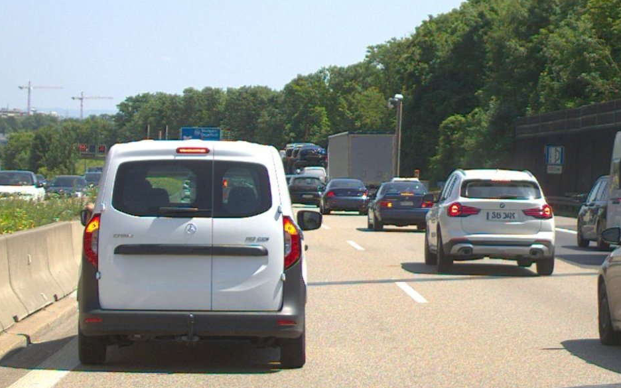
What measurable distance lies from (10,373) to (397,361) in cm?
338

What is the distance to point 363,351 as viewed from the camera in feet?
65.4

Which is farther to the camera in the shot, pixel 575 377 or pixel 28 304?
pixel 28 304

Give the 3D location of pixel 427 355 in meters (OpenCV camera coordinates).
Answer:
(1.01, 1.39, 19.60)

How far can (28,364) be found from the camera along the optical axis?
17.8 metres

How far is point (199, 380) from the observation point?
16.8 m

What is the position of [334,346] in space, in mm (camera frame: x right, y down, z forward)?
(212, 1357, 20341)

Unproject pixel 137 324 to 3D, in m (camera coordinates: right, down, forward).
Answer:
(-1.27, 0.95, 16.71)

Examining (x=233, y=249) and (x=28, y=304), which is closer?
(x=233, y=249)

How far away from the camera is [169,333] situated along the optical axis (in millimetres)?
16720

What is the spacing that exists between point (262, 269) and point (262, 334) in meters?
0.48

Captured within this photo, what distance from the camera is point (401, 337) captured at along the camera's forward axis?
71.6 ft

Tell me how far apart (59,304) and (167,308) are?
6.61m

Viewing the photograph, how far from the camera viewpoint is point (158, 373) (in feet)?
57.3

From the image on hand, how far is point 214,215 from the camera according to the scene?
16.7 m

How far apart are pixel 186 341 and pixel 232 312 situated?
15.8 inches

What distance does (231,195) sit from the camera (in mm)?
16801

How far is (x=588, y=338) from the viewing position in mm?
21666

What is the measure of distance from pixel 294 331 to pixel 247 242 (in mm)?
859

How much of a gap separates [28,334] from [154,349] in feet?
10.2
